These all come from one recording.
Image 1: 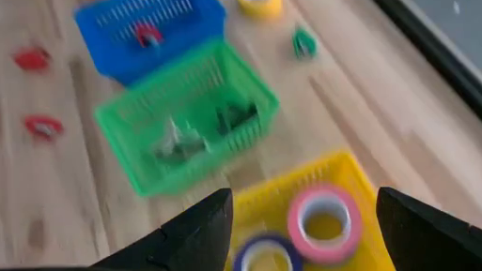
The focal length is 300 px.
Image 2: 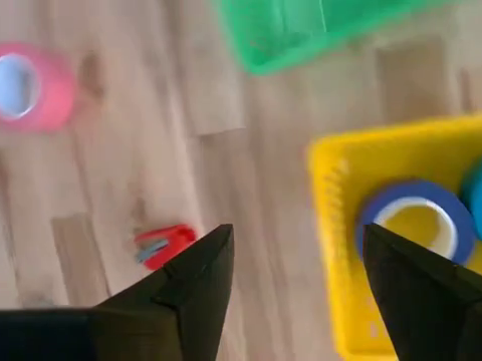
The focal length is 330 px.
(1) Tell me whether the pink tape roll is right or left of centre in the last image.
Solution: left
